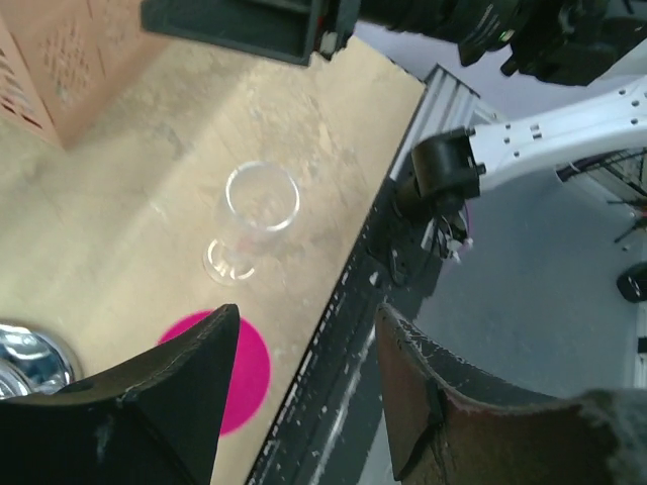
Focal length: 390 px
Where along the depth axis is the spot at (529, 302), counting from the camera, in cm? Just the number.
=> 59.4
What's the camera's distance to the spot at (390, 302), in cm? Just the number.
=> 51.2
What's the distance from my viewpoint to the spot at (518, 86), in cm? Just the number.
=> 66.5
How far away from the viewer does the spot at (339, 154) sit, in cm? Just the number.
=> 56.5
